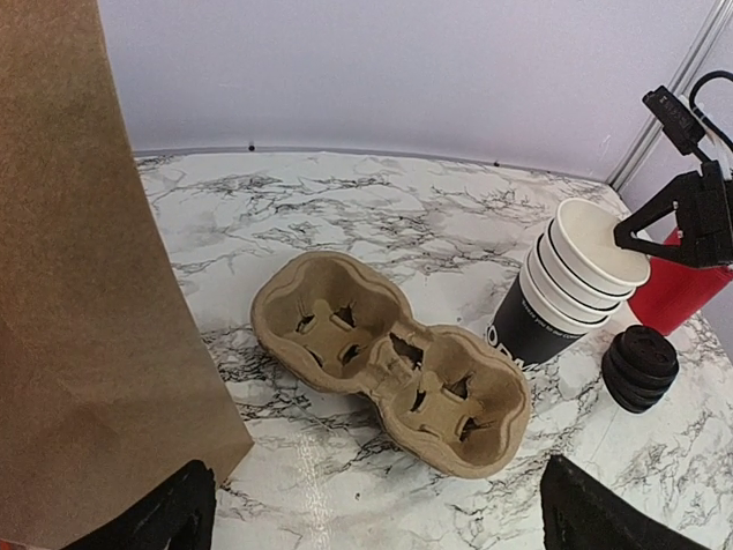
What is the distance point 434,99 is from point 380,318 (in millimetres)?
379

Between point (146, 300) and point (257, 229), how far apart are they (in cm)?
32.0

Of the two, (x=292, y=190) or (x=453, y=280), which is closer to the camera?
(x=453, y=280)

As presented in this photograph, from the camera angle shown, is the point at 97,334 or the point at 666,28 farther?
the point at 666,28

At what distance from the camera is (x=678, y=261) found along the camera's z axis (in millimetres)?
216

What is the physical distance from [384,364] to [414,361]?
0.101 feet

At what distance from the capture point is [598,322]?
0.263 meters

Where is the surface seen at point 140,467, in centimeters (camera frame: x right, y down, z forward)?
(-10.1, 8.5, 13.9)

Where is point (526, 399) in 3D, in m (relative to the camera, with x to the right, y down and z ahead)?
(0.119, 0.092, 0.262)

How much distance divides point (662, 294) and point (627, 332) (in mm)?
116

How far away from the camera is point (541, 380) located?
354mm

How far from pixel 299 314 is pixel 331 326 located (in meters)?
0.029

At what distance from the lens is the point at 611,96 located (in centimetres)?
56.9

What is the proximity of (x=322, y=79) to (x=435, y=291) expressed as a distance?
31.5 centimetres

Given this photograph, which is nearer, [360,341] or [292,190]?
[360,341]

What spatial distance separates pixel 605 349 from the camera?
0.400 m

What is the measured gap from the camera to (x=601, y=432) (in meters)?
0.325

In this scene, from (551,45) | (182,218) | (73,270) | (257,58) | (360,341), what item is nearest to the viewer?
(73,270)

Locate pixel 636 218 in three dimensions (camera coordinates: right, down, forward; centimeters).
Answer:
(20.6, -4.4, 24.7)

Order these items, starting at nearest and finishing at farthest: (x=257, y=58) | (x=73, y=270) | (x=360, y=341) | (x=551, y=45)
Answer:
(x=73, y=270), (x=360, y=341), (x=257, y=58), (x=551, y=45)

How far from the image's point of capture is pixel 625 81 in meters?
0.545

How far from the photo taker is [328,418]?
0.290m

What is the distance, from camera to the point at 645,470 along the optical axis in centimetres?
30.2
